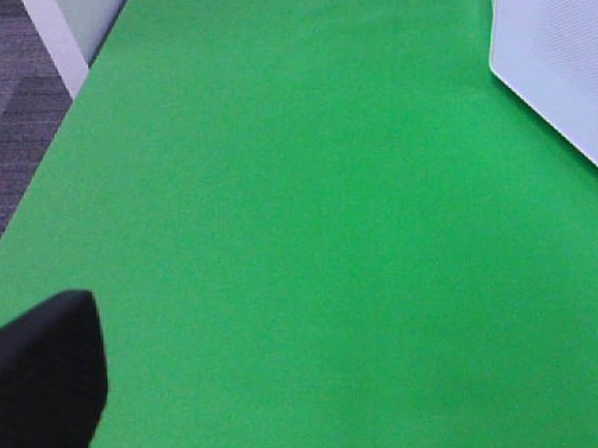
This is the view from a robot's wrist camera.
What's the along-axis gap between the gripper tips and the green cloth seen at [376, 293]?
262 mm in the pointing direction.

